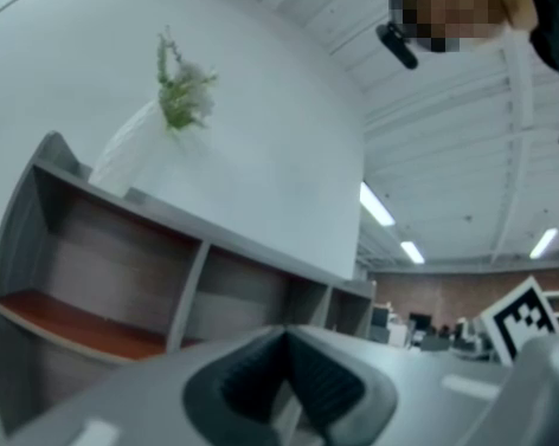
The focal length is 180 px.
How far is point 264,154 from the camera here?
533 mm

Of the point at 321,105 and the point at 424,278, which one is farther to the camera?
the point at 424,278

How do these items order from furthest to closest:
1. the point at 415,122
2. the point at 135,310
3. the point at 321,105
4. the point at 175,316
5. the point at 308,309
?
1. the point at 415,122
2. the point at 321,105
3. the point at 308,309
4. the point at 135,310
5. the point at 175,316

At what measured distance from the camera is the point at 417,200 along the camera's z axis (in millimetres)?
2304

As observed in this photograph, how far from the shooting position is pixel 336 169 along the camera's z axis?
2.515 feet

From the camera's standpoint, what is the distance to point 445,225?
2.54m

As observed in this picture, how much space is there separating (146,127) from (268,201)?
345 mm

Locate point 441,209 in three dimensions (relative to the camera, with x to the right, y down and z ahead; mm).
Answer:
(2564, -261, 2267)

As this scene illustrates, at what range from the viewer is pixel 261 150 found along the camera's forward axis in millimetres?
526

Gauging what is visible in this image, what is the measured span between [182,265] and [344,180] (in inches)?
28.62

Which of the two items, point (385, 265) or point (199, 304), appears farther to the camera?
point (385, 265)

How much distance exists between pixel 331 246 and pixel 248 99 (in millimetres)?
593

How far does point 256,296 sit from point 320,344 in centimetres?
39.3

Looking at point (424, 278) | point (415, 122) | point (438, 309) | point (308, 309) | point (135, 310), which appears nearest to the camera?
point (135, 310)

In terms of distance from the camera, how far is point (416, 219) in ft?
8.97

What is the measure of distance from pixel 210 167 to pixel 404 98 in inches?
68.61

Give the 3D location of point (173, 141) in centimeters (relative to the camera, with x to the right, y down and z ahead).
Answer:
(-25.1, -19.9, 37.6)

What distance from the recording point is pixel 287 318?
1.517ft

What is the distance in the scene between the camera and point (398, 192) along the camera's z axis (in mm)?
2298

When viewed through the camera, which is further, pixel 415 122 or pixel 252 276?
pixel 415 122

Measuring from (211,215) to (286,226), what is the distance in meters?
0.22

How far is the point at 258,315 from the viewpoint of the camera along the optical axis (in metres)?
0.43

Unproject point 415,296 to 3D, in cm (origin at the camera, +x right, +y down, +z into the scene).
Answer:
(377.5, 197.3, 397.2)
